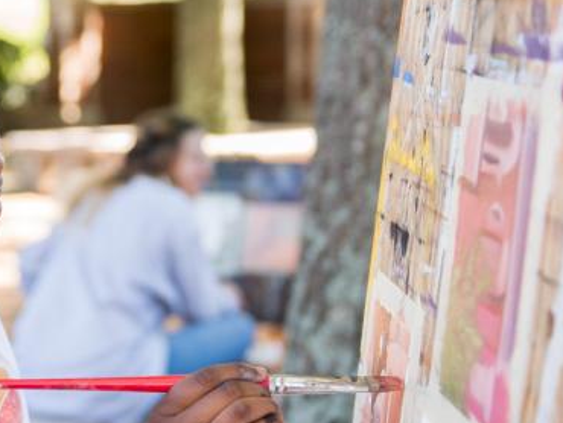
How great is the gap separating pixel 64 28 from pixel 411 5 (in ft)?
46.3

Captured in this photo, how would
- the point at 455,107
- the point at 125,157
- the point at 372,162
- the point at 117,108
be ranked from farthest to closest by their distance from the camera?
the point at 117,108
the point at 125,157
the point at 372,162
the point at 455,107

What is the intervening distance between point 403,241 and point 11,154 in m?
11.2

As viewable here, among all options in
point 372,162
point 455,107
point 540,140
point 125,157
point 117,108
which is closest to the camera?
point 540,140

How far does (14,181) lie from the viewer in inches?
473

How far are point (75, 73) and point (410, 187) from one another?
1420 centimetres

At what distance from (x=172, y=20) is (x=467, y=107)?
15156 mm

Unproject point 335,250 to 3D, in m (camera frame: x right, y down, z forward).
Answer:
(0.12, 0.09, 3.50)

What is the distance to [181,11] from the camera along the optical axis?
14.4 metres

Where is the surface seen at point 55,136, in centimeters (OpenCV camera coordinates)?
(-184, -62, 1217)

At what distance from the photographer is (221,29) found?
13830 mm

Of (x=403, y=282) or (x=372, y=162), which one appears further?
(x=372, y=162)

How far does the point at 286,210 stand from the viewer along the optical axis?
245 inches

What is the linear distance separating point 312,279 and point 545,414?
2382 mm

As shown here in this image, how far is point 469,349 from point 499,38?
28 cm

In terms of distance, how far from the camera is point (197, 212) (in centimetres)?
621

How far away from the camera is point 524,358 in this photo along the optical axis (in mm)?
1238

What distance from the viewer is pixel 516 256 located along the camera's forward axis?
1.27 metres

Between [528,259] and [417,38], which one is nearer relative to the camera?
[528,259]

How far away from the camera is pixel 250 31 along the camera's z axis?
54.9 feet

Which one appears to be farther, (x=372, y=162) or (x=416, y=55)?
(x=372, y=162)

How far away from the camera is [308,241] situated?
11.8ft

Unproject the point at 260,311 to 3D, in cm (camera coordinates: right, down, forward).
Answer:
(-8, 40, 609)
